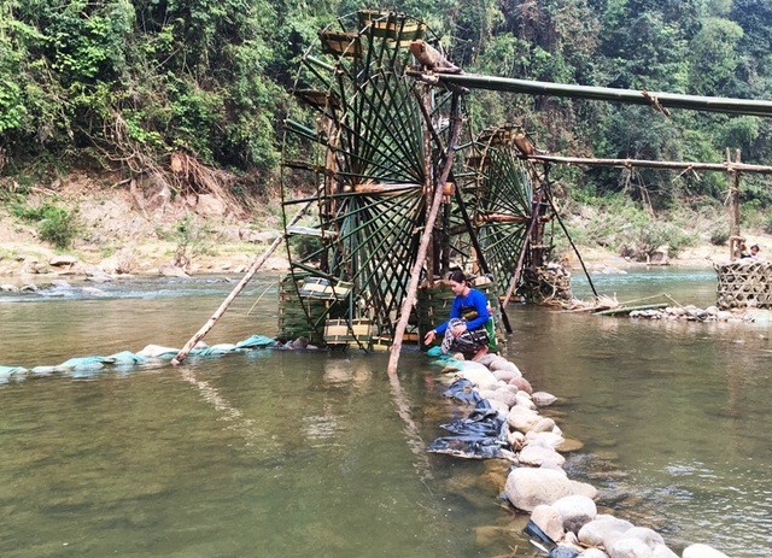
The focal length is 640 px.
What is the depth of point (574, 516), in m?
3.74
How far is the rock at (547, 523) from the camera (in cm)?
365.2
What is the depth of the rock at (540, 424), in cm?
561.3
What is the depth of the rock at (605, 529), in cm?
354.7
